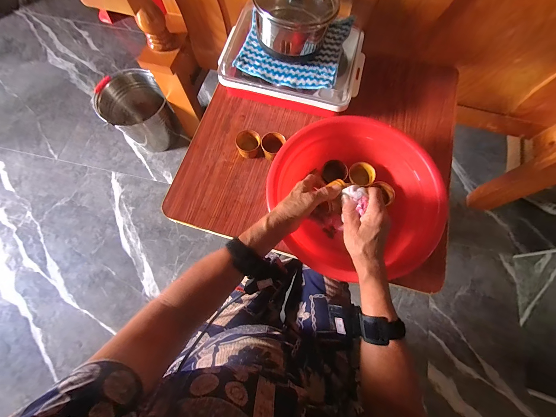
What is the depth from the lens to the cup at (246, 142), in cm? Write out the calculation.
Edge pixels: (248, 130), (248, 158)
True size across the view: about 6.3 cm
Size in pixels = 158 - 130 = 28 px
Focal length: about 250 px
Distance = focal length * true size / size in pixels = 250 * 6.3 / 28 = 56.2 cm
